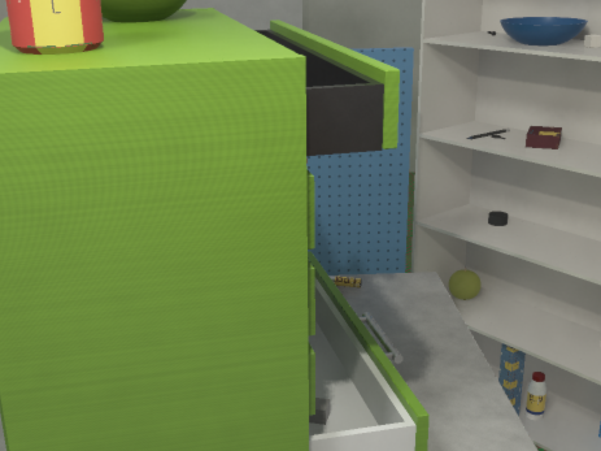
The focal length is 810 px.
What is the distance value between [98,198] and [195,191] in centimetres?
7.2

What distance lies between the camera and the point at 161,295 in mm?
632

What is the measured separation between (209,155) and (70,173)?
102 millimetres

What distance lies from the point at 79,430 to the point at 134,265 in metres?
0.15

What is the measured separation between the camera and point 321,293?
104.8 centimetres

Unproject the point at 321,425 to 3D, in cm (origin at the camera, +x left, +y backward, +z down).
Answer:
(-2.2, -84.9, 21.1)

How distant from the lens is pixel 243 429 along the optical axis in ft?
2.26

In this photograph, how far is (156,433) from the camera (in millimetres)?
671

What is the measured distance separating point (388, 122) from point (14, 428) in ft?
1.27

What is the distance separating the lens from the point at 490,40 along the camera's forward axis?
1.84m

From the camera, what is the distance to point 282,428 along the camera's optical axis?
2.293ft

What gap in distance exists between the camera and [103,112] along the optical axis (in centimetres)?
57.6

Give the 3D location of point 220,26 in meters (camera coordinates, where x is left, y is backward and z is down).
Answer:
(0.081, -0.822, -0.200)

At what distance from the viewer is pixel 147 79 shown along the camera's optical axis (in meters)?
0.58

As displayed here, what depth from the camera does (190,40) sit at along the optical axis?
71.2 cm

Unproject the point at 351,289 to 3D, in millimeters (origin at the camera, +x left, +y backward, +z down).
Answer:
(-77, -1224, 96)
